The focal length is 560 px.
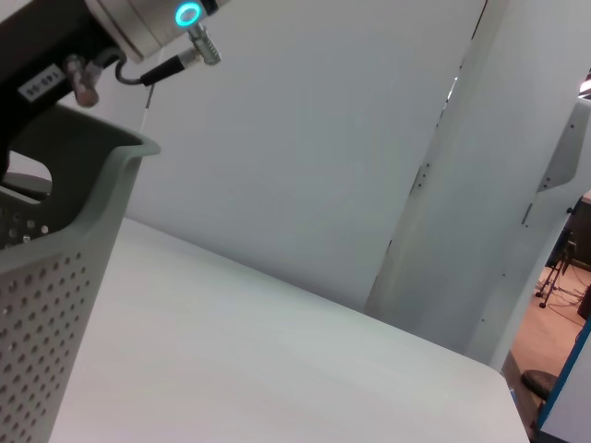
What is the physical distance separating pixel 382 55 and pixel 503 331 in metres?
1.194

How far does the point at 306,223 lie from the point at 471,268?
1.050 feet

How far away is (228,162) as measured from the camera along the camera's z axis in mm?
836

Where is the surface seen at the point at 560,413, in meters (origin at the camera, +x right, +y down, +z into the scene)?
(1.080, 0.749, 2.259)

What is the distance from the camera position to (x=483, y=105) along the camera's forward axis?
0.815m

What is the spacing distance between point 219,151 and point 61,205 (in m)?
0.498

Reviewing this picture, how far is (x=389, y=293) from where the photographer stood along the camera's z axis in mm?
840

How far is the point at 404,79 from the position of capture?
77.3 centimetres

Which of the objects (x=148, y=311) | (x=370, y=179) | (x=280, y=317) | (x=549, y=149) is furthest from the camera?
(x=549, y=149)

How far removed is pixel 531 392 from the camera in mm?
2722

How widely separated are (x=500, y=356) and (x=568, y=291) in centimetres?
361.0

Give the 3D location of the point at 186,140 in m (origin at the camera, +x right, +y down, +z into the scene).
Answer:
(-0.154, -0.126, 0.841)

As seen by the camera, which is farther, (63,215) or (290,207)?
(290,207)

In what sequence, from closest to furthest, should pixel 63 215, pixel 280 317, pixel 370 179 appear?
pixel 63 215 < pixel 280 317 < pixel 370 179

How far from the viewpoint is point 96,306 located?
0.548 meters

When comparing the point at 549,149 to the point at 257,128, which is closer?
the point at 257,128

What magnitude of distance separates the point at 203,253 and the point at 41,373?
1.810 feet

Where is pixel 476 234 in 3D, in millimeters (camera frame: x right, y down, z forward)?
(307, 16, 930)

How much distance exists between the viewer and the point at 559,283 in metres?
4.922

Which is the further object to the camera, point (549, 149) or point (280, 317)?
point (549, 149)

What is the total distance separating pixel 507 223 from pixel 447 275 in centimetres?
16.7

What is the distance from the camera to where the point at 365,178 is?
0.806 meters

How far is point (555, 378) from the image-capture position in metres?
2.875
